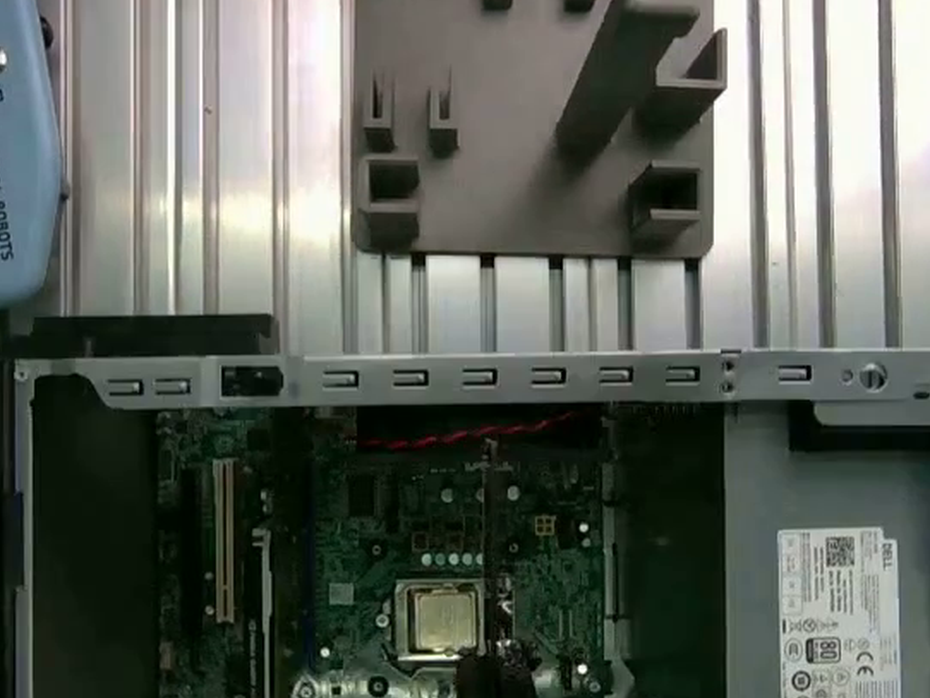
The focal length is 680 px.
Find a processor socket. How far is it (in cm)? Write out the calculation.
Pixel: (440, 611)
Opposite edges: (439, 578), (439, 661)
Apparent span = 661 - 578 = 83 px
Actual span ≈ 4.5 cm
Depth = focal length · actual span / apparent span = 680 · 4.5 / 83 = 36.9 cm
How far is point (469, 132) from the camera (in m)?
0.384
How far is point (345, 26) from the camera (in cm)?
38.6
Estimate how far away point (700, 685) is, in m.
0.258
